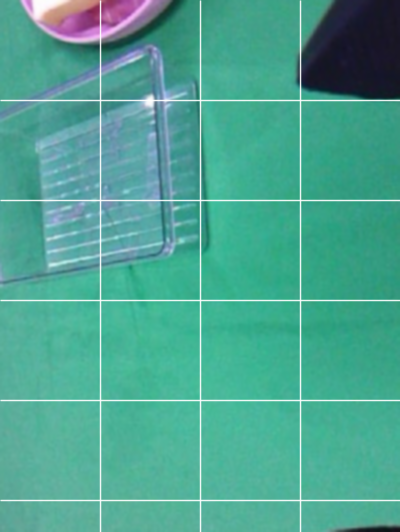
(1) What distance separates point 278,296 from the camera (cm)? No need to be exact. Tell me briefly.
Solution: About 41 cm.
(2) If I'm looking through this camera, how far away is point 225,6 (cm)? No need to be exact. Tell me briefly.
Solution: Point 225,6 sits about 45 cm away.
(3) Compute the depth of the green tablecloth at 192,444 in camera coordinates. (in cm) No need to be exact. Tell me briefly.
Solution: I'd say 45 cm.
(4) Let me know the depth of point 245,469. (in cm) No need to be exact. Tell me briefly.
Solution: I'd say 42 cm.
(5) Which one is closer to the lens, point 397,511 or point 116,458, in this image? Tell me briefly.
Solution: That would be point 397,511.
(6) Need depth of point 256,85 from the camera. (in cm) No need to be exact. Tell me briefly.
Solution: About 43 cm from the camera.
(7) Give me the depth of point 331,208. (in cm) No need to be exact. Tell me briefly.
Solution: Approximately 39 cm.
